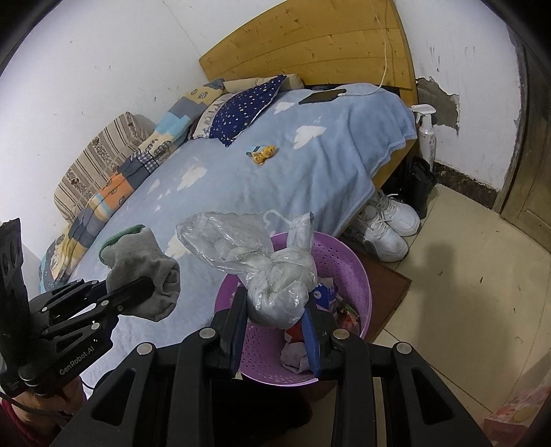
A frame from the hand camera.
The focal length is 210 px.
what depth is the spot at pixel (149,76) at Maybe 936 mm.
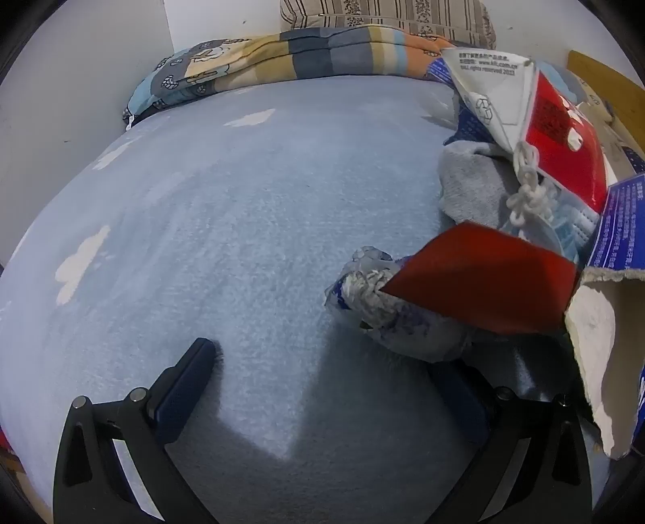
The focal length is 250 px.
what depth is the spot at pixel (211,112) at Maybe 363 mm.
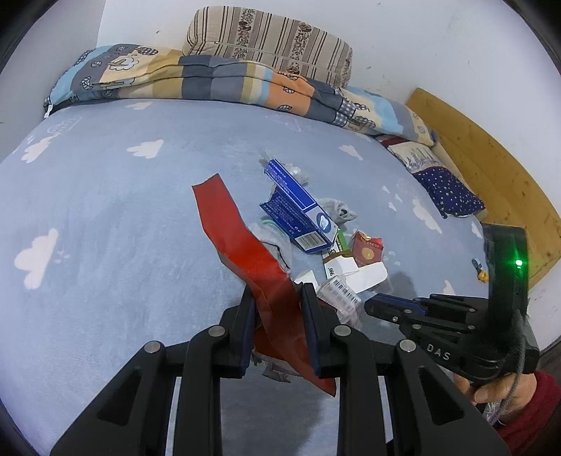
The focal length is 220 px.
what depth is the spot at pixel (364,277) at Maybe 264 mm.
